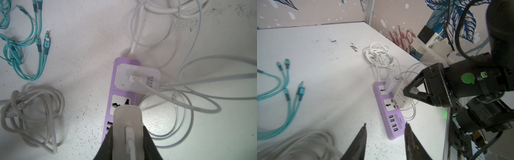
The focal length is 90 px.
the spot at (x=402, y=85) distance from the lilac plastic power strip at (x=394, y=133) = 113 millimetres
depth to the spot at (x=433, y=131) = 291 millimetres
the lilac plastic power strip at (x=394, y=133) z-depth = 222 millimetres
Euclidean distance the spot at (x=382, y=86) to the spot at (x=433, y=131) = 216 millimetres
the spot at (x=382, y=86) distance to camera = 303 millimetres
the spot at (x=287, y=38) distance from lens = 337 millimetres
